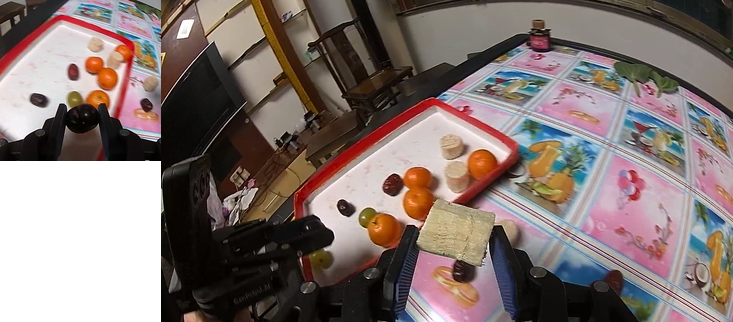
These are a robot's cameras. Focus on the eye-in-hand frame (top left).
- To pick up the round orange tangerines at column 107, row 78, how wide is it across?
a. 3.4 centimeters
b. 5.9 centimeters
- a. 3.4 centimeters
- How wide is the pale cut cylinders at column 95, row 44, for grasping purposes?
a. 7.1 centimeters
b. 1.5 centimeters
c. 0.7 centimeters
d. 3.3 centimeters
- d. 3.3 centimeters
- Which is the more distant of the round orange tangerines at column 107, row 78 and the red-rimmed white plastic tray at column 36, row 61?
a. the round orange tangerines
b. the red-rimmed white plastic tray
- b. the red-rimmed white plastic tray
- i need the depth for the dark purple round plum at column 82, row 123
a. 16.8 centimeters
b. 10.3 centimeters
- b. 10.3 centimeters
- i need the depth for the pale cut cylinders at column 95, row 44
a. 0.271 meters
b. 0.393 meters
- a. 0.271 meters
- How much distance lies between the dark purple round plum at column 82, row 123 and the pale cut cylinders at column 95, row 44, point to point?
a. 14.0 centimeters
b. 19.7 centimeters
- b. 19.7 centimeters
